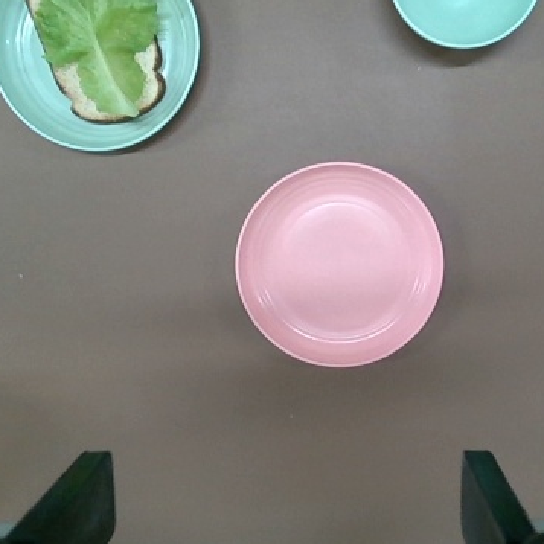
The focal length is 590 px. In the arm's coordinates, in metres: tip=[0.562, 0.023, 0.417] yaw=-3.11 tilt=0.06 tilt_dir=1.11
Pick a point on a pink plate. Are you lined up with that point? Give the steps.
Pink plate: at (340, 250)
Spot straight below the gripper: (329, 242)
Offset right in the picture: about 0.011 m
Offset up in the picture: about -0.007 m
Picture right, in the arm's axes = (cos(yaw), sin(yaw)) = (cos(-3.11), sin(-3.11)) = (-1.000, -0.032)
Picture up, in the arm's axes = (-sin(yaw), cos(yaw)) = (0.032, -1.000)
Move = offset right * picture right + offset up * picture up = 0.011 * (-1.000, -0.032) + (-0.007) * (0.032, -1.000) = (-0.011, 0.007) m
New position = tip + move = (0.562, 0.023) + (-0.011, 0.007) = (0.551, 0.030) m
Distance to move = sqrt((-0.011)^2 + 0.007^2) = 0.013 m
Lined up (within 0.02 m)? 0.013 < 0.02, so yes
